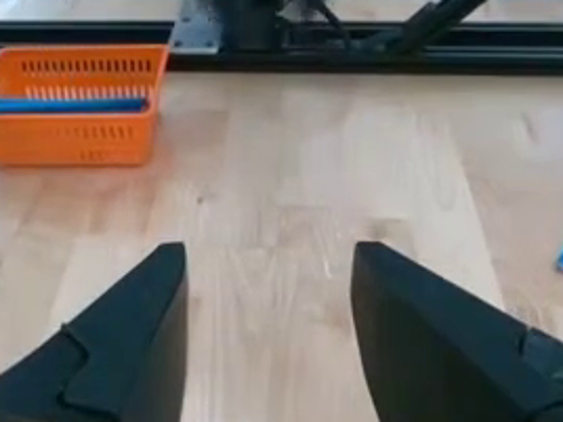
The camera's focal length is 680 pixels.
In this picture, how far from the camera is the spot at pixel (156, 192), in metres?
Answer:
About 0.518 m.
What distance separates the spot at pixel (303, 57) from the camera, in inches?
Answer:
Approximately 25.5 in.
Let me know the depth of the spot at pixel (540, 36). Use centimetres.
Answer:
I'd say 67.6 cm.
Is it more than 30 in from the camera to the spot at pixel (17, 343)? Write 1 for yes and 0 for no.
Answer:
0
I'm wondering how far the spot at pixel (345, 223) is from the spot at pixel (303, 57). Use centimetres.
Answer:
Approximately 21.9 cm.
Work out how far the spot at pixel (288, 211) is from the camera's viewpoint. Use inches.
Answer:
I'd estimate 19.8 in.
